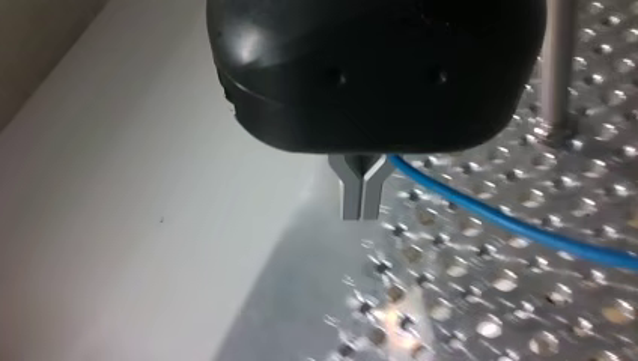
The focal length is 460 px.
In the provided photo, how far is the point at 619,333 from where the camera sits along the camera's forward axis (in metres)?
0.16

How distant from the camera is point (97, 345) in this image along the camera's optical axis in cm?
25.7

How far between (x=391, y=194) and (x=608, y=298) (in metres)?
0.10

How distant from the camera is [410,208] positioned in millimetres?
223

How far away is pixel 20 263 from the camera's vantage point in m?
0.32

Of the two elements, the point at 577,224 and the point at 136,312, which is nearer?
the point at 577,224

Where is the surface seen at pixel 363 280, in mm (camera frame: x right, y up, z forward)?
(18, -40, 212)

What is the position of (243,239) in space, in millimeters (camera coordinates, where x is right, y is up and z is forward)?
(-45, -25, 254)

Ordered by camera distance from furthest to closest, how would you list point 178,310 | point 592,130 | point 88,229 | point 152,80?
point 152,80, point 88,229, point 178,310, point 592,130

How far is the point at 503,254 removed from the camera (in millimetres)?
194

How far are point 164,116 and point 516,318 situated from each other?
0.28m

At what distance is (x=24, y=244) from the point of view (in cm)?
33.2

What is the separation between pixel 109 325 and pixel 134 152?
0.13 m

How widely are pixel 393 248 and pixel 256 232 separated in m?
0.08

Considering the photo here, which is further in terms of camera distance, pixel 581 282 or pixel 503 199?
pixel 503 199

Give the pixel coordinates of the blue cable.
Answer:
(518, 229)

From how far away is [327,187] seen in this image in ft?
0.82

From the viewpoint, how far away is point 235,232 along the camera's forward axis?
0.26 m
